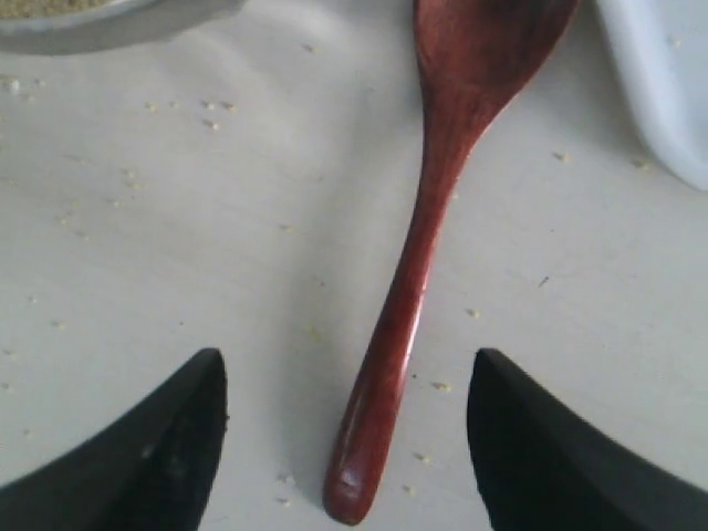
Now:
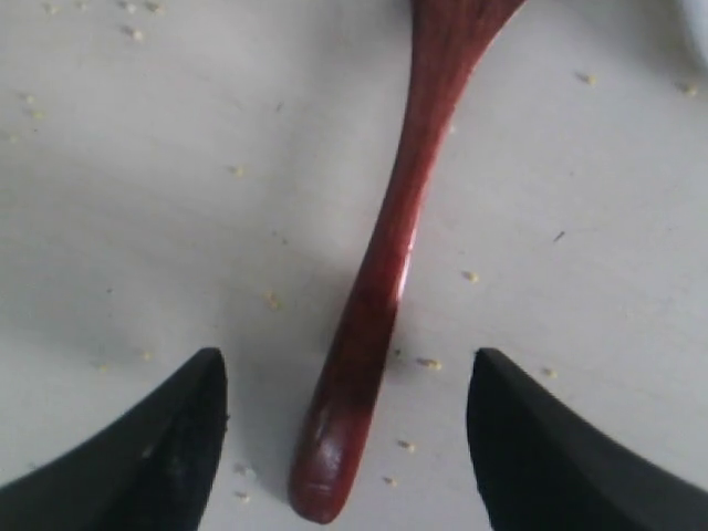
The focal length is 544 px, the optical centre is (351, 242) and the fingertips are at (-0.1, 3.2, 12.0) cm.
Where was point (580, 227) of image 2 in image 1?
[561, 273]
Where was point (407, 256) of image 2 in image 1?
[422, 294]
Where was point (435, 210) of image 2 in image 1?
[443, 259]
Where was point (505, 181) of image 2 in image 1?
[499, 237]
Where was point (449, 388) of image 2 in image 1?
[457, 408]
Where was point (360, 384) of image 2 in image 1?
[384, 399]
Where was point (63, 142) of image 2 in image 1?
[154, 206]
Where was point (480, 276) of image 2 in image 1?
[481, 312]
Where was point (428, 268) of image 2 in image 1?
[439, 306]
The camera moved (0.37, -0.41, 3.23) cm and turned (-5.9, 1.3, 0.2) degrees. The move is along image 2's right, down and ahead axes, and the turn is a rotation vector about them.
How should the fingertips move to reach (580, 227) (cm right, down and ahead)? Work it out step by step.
Match in image 1: (561, 273)
Lens distortion: small
Corrected for the turn = (561, 273) rotated by (5.9, -1.3, -0.2) degrees = (547, 216)
Parallax in x = 547 - 580 = -33 px
Pixels from centre = 547 - 351 = 196 px
Depth = (focal length * move right - pixels from centre * move ahead) / parallax = (544 * 0.37 - 196 * 3.23) / (-33) = (201.28 - 633.08) / (-33) = -431.8 / (-33) = 13.1 cm
Right of the camera = (x - centre x) * depth / focal length = (580 - 351) * 13.1 / 544 = 5.5 cm
Down from the camera = (y - centre y) * depth / focal length = (227 - 242) * 13.1 / 544 = -0.4 cm
From the fingertips = (right, down, depth) - fingertips = (5.5, -0.4, 13.1) - (-0.1, 3.2, 12.0) = (5.6, -3.6, 1.1) cm
Is that point where the fingertips would close? no
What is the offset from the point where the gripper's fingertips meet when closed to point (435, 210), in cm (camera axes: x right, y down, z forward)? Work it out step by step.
Match in image 1: (443, 259)
Lens distortion: small
Corrected for the turn = (443, 259) rotated by (5.9, -1.3, -0.2) degrees = (430, 203)
Parallax in y = 203 - 210 = -7 px, too small to triangulate
Depth ≈ 12.7 cm
Right of the camera = (x - centre x) * depth / focal length = (435 - 351) * 12.7 / 544 = 2.0 cm
Down from the camera = (y - centre y) * depth / focal length = (210 - 242) * 12.7 / 544 = -0.7 cm
From the fingertips = (right, down, depth) - fingertips = (2.0, -0.7, 12.7) - (-0.1, 3.2, 12.0) = (2.1, -3.9, 0.7) cm
Is that point where the fingertips would close? no
